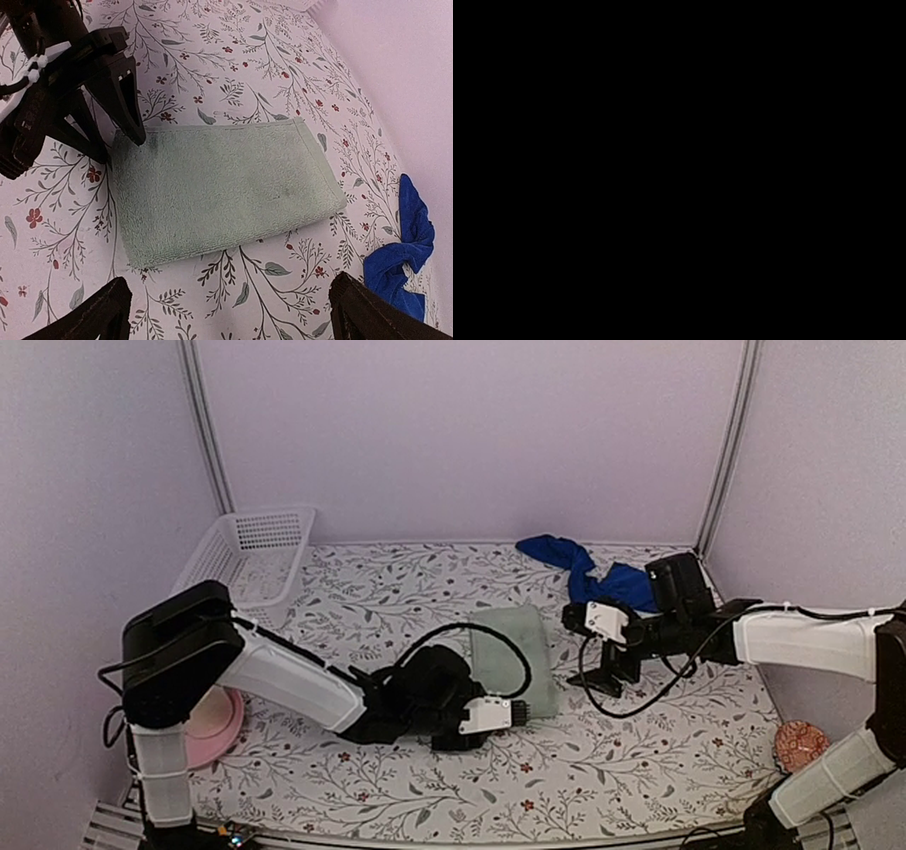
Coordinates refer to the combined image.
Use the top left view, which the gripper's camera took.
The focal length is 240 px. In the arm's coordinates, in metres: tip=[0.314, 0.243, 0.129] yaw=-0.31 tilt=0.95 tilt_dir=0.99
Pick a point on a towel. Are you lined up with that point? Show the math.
Towel: at (220, 187)
Spot straight below the gripper: (182, 284)
Gap right in the image: about 0.032 m
Gap up in the image: about 0.093 m
Image right, in the arm's axes = (cos(yaw), sin(yaw)) = (cos(-0.31), sin(-0.31)) = (0.952, -0.305)
Image up, in the arm's axes = (-sin(yaw), cos(yaw)) = (0.305, 0.952)
Move = gap right * image right + gap up * image up = 0.032 * (0.952, -0.305) + 0.093 * (0.305, 0.952) = (0.059, 0.079) m
Goal = tip + move = (0.314, 0.243) + (0.059, 0.079) = (0.373, 0.322) m
Distance to move = sqrt(0.059^2 + 0.079^2) = 0.099 m
Lined up (within 0.02 m)? 0.099 >= 0.02, so no
